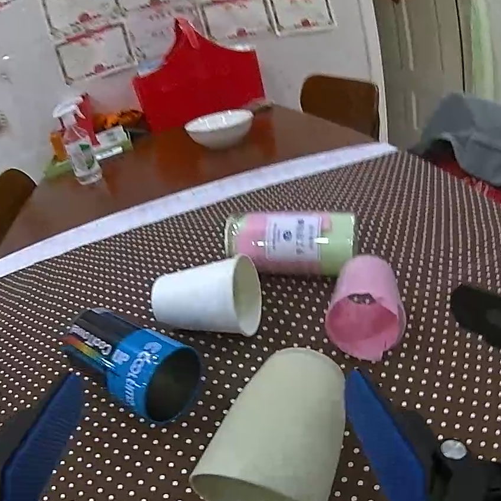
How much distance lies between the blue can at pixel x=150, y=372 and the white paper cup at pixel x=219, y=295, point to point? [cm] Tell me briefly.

About 9.0 cm apart.

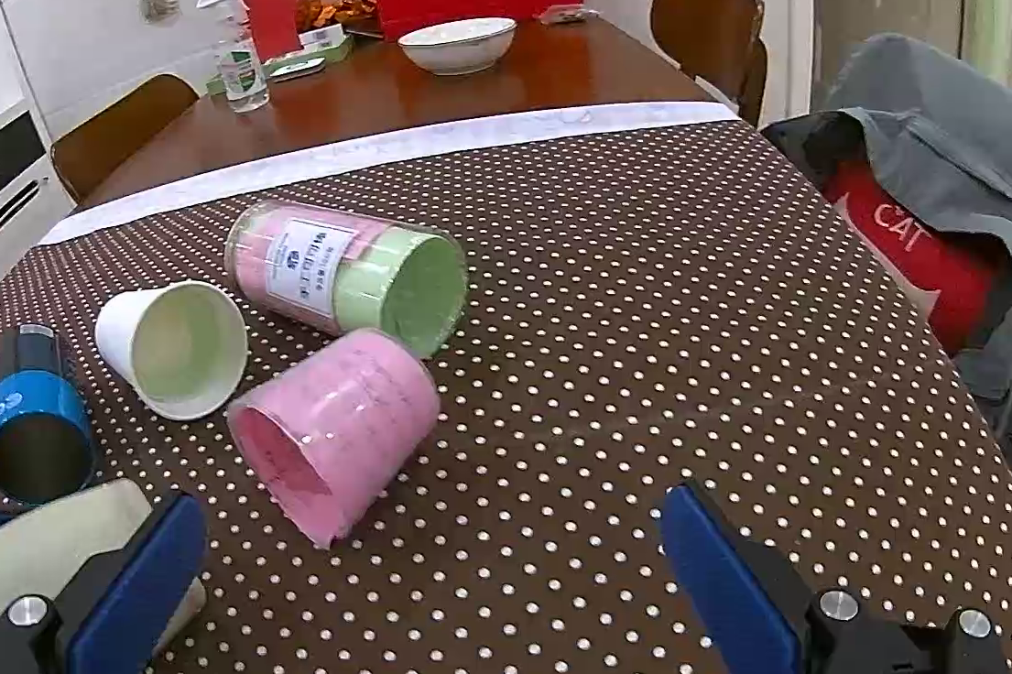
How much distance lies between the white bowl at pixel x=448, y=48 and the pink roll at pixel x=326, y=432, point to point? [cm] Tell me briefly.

About 63.4 cm apart.

